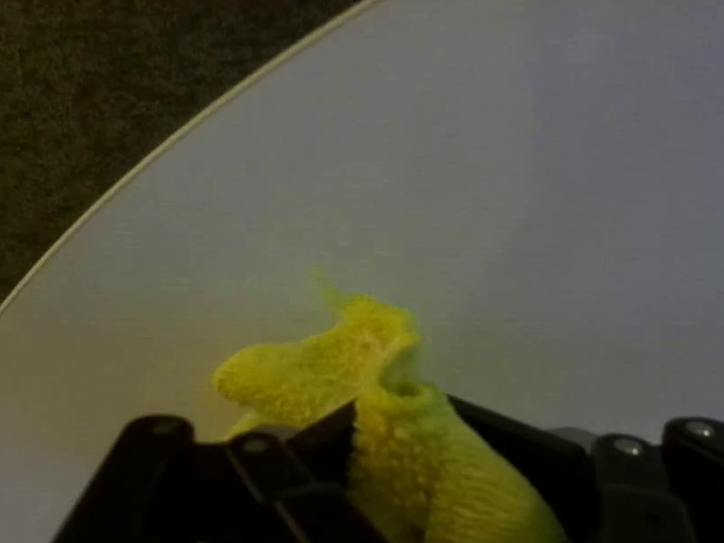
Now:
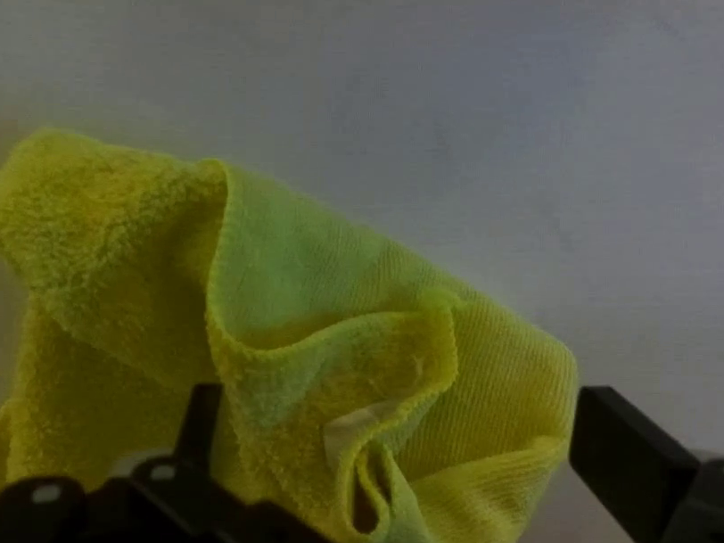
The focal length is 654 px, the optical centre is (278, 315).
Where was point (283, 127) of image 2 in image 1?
[539, 402]
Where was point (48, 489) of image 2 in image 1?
on the gripper
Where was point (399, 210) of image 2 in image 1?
hidden
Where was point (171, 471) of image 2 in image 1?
on the gripper
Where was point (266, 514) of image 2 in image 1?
on the gripper
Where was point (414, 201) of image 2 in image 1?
hidden
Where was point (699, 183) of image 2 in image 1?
out of view
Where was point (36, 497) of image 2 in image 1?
on the gripper
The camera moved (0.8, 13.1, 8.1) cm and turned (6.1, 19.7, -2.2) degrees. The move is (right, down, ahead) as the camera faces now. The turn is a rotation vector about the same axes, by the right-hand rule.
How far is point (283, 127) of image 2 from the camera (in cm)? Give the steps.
Match in image 1: (539, 402)
Lens distortion: small
Corrected for the turn = (539, 402) rotated by (-6.1, -19.7, 2.2) degrees = (299, 471)
Disparity in y = 471 - 127 = 344 px
Pixels from centre = 471 - 315 = 156 px
Depth = (focal length × move down - pixels from centre × move ahead) / disparity = (654 × 13.1 - 156 × 8.1) / 344 = (8567.4 - 1263.6) / 344 = 7303.8 / 344 = 21.2 cm
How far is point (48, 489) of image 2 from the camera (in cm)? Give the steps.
Match in image 1: it moves with the camera, so can't triangulate
Depth ≈ 10.7 cm
